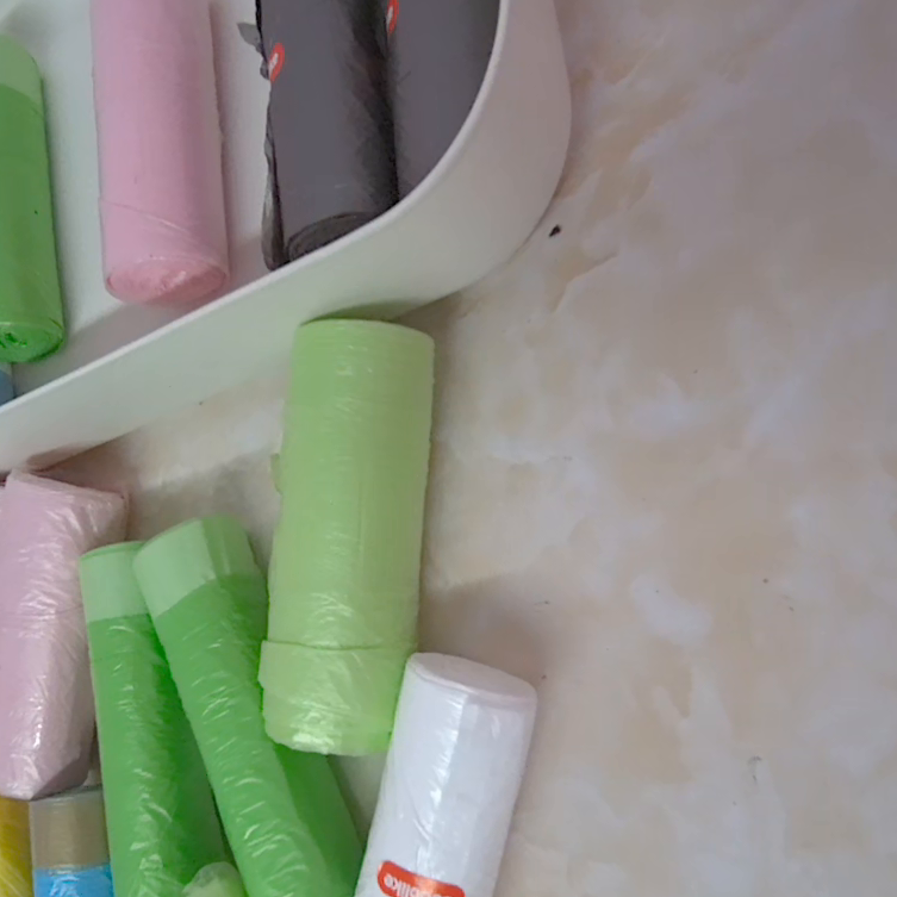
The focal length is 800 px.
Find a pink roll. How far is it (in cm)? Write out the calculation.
Pixel: (162, 212)
Edge pixels: (97, 121), (217, 113)
Size in pixels = sqrt((217 - 97)^2 + (121 - 113)^2) = 120 px
True size ≈ 4.8 cm
Distance from the camera = focal length * true size / size in pixels = 800 * 4.8 / 120 = 32.0 cm
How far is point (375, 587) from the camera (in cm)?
26.6
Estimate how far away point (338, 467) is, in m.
0.265
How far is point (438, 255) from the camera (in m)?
0.246
